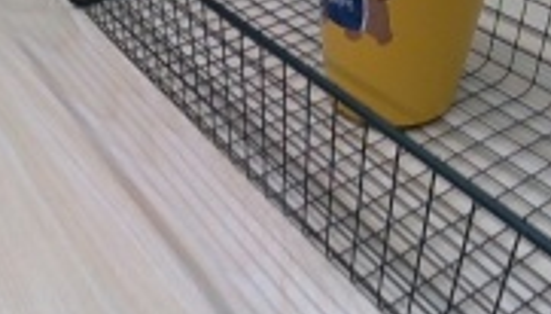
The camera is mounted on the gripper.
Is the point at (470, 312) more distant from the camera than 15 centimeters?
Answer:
yep
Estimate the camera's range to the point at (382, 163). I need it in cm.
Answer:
Approximately 28.7 centimeters.
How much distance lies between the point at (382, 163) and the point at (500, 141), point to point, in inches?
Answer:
Approximately 2.1 inches.
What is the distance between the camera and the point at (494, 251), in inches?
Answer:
About 10.0 inches from the camera.
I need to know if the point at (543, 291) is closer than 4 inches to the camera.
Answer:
nope
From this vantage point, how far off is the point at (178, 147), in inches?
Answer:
Around 11.8 inches.
